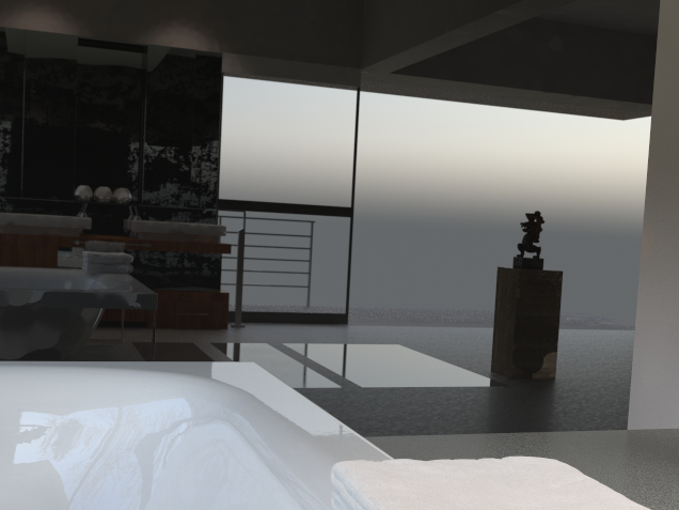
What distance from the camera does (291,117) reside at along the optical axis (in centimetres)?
391

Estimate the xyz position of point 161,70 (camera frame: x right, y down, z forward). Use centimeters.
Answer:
(-68, -71, 375)

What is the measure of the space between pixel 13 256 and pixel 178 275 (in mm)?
612

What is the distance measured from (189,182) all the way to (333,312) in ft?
2.62

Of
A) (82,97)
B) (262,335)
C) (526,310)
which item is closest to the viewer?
(82,97)

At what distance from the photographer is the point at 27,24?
361cm

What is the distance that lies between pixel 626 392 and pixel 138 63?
8.74 ft

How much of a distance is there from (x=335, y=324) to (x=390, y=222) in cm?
49

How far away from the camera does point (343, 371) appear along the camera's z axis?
403cm

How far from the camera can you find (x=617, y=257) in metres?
4.41

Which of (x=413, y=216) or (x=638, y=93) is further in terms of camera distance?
(x=638, y=93)

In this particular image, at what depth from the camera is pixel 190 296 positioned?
382 cm

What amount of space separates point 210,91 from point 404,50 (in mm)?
842

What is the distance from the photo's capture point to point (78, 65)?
366 centimetres

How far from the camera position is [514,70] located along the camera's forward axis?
4204 millimetres

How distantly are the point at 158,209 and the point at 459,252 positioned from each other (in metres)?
1.31

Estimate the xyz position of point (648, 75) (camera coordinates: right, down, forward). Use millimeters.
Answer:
(1450, -842, 4415)

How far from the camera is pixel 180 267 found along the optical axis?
3.81 meters

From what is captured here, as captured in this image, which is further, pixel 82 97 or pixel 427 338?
pixel 427 338

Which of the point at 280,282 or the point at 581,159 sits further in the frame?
the point at 581,159

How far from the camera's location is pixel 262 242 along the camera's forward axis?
3.90 m

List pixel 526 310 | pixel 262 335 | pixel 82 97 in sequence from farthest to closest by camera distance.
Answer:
pixel 526 310, pixel 262 335, pixel 82 97

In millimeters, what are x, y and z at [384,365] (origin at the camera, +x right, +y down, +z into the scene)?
(197, 477, 4084)
